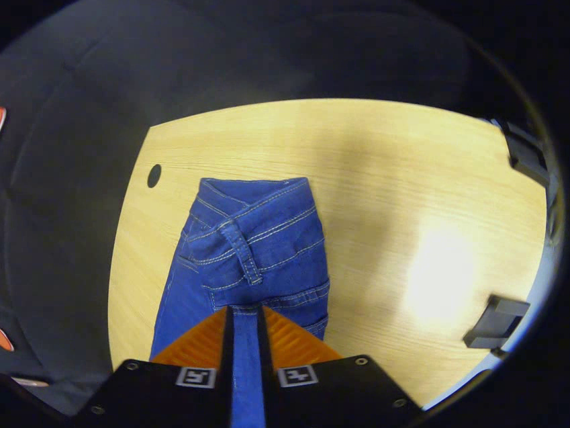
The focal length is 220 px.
Looking through the camera, the waist at <253, 225> is about 23cm away.
In camera coordinates, the point at <231, 265> has a depth of 22cm.
Along the depth axis, the point at <143, 127> lies beyond the point at <334, 204> by 25cm.
From where the picture was taken, the point at <284, 82> is about 59cm away.
The point at <409, 148> lies at roughly 19cm from the camera.
The camera is separated from the point at <207, 262> by 24cm.
